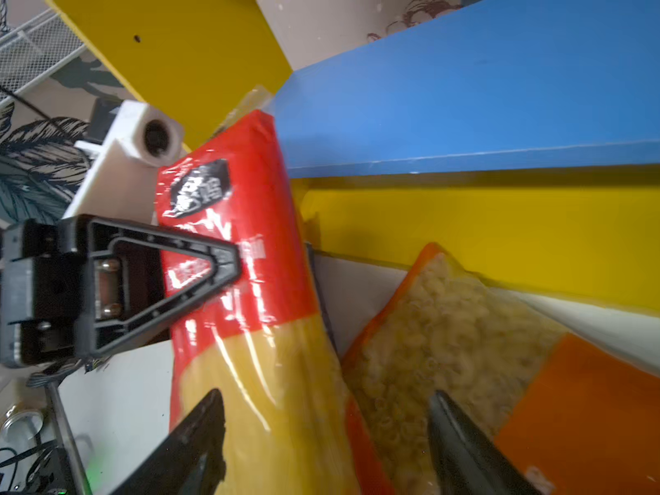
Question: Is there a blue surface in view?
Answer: Yes, at the upper right.

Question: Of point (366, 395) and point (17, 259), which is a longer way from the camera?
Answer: point (366, 395)

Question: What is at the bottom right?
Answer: A clear and orange plastic bag.

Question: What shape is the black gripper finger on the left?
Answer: It is a tapered, roughly triangular frame with an opening in it.

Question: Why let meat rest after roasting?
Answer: Resting helps the meat keep more of its juices when it is cut.

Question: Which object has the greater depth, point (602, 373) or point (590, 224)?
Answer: point (590, 224)

